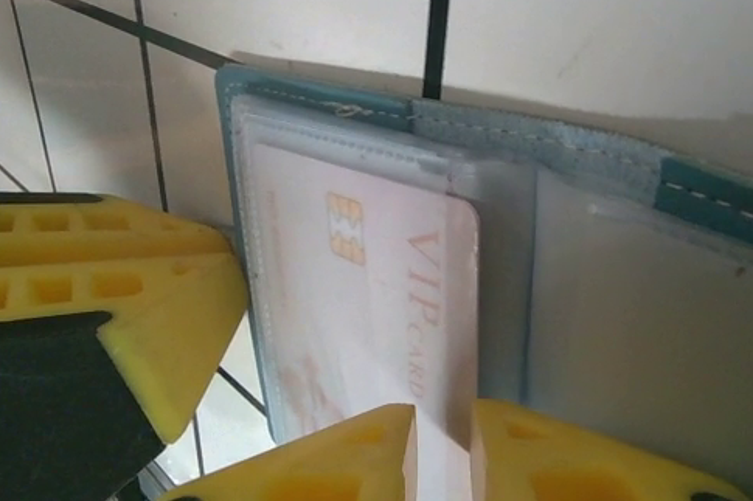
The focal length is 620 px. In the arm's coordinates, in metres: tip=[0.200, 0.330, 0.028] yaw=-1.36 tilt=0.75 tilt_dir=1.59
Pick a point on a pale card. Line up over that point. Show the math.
Pale card: pixel (385, 295)
Spot straight below the gripper: (469, 413)
Error right in the image ≈ -0.017 m
Error up in the image ≈ 0.015 m
Image right, in the arm's axes = (cos(yaw), sin(yaw)) = (cos(-1.36), sin(-1.36)) = (0.209, -0.978)
Image up, in the arm's axes = (-sin(yaw), cos(yaw)) = (0.978, 0.209)
Move = error right × image right + error up × image up = -0.017 × (0.209, -0.978) + 0.015 × (0.978, 0.209) = (0.011, 0.020) m
Target = tip + move = (0.200, 0.330) + (0.011, 0.020) = (0.211, 0.350) m
Distance to move = √(0.011² + 0.020²) = 0.023 m
Lined up to begin with (within 0.02 m)? 0.023 ≥ 0.02, so no
